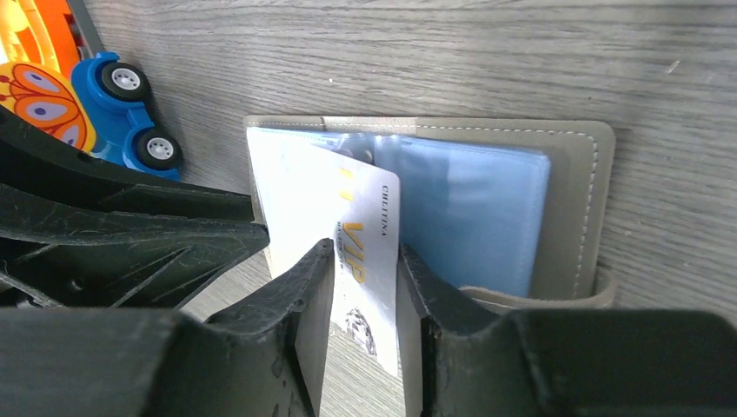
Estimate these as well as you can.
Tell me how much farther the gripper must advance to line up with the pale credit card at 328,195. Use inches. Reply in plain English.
The axial distance from the jaws to the pale credit card at 328,195 is 0.8 inches.
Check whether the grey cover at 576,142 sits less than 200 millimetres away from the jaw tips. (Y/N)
Y
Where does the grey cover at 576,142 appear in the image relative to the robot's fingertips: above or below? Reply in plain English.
The grey cover at 576,142 appears above the robot's fingertips in the image.
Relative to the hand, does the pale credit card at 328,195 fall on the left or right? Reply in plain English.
In this image, the pale credit card at 328,195 sits on the gripper's left.
